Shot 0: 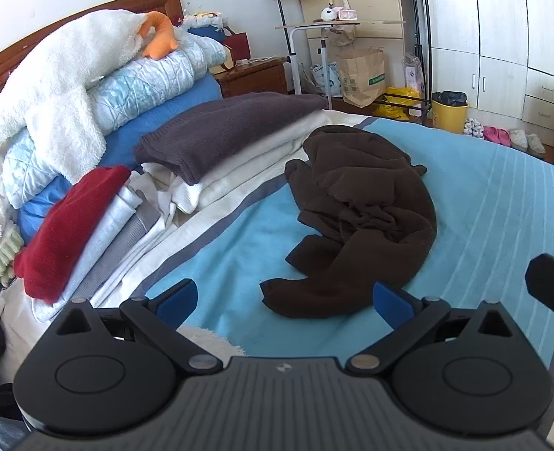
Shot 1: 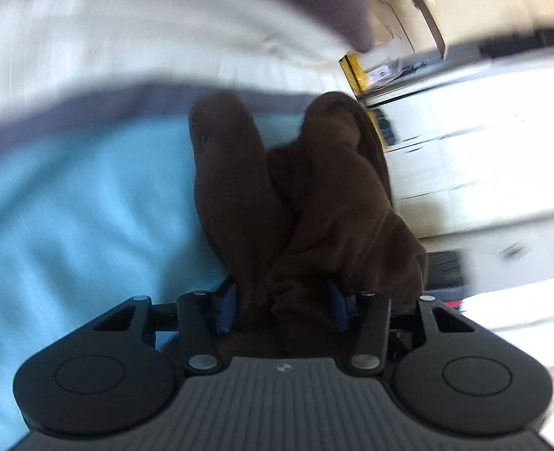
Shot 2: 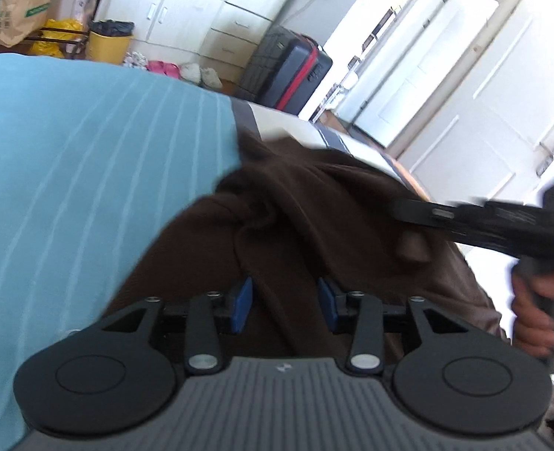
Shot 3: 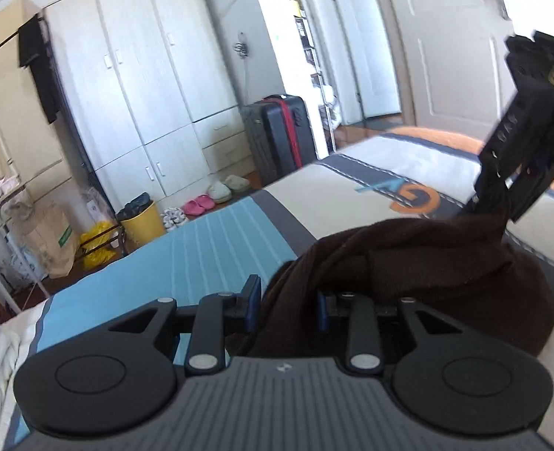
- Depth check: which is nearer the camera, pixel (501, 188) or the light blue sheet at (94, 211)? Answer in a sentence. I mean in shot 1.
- That would be the light blue sheet at (94, 211).
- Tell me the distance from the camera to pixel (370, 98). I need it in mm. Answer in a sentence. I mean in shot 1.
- The camera is 1385mm from pixel (370, 98).
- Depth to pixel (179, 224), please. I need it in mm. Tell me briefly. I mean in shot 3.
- Somewhere near 1481mm.
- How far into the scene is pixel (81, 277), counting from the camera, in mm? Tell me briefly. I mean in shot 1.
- Roughly 85mm.
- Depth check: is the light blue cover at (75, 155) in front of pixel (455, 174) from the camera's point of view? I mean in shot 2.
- Yes.
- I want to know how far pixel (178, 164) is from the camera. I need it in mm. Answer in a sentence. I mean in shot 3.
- It's roughly 1626mm from the lens.
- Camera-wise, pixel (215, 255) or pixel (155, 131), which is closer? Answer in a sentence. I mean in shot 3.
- That's pixel (215, 255).
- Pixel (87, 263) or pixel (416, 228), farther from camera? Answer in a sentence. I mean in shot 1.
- The farther one is pixel (416, 228).
